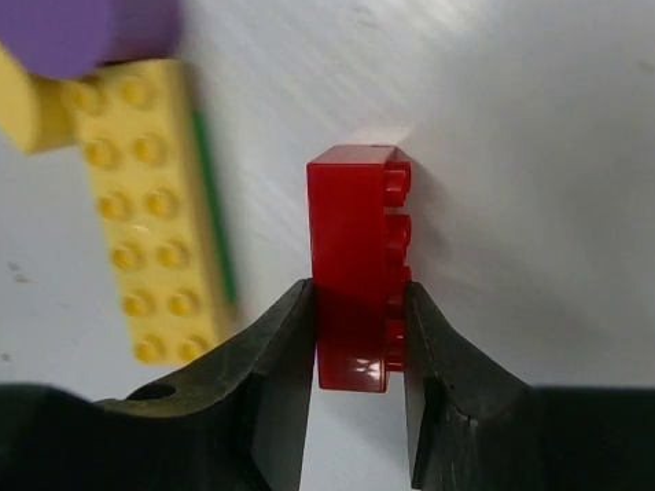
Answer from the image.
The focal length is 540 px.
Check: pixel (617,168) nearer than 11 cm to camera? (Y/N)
N.
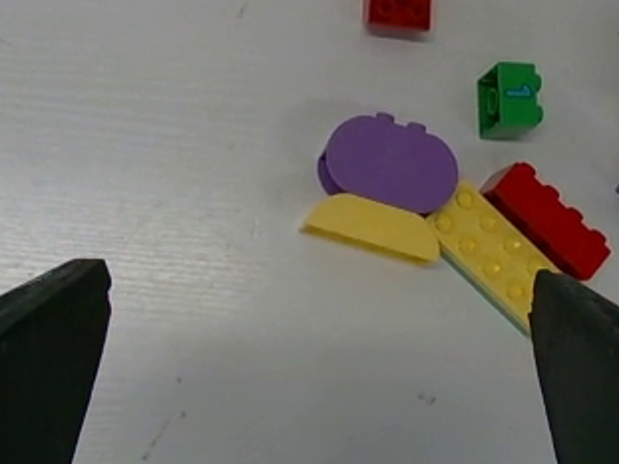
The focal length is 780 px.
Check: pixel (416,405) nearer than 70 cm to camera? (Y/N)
Y.
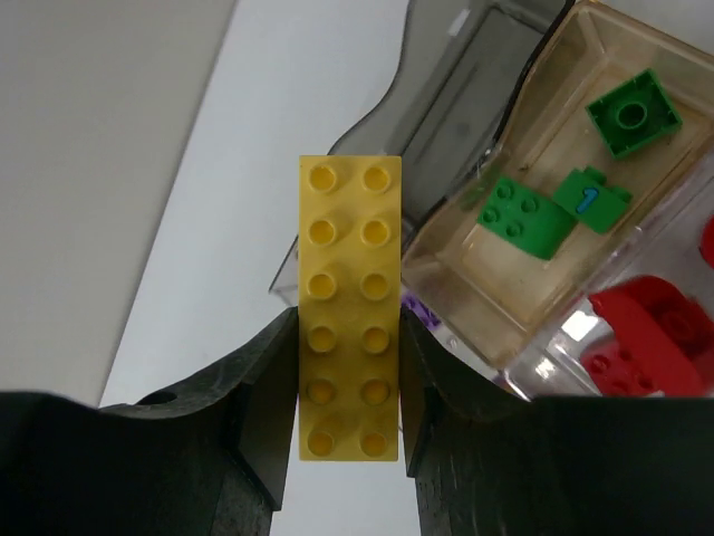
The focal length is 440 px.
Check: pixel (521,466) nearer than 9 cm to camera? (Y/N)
Y.
